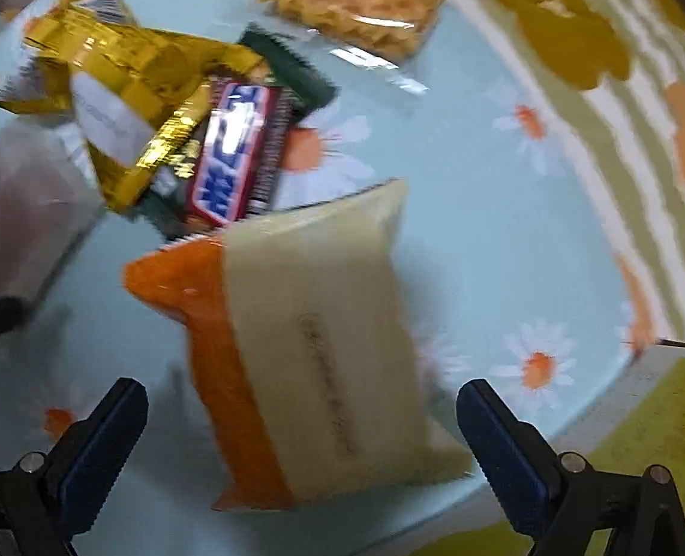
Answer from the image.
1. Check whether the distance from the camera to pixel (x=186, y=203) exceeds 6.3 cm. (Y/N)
Y
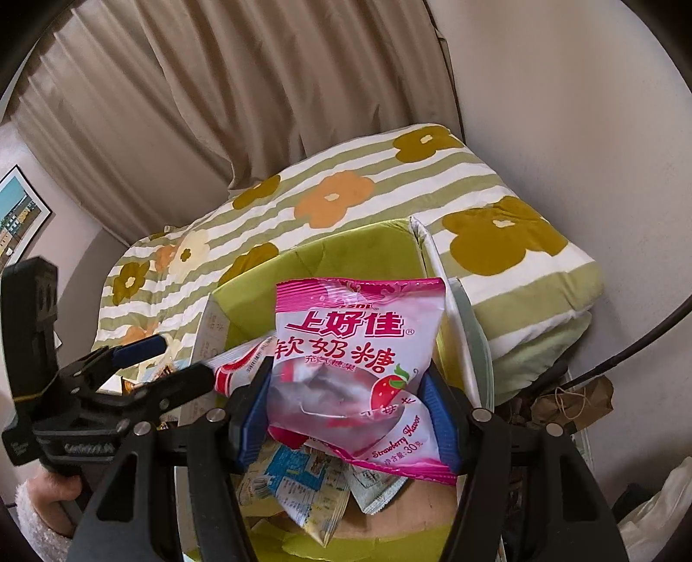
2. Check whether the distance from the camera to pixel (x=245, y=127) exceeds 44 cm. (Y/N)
Y
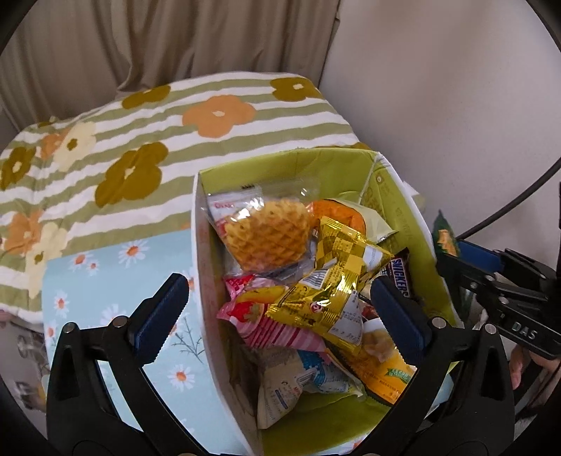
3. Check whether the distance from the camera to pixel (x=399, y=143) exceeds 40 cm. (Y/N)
Y
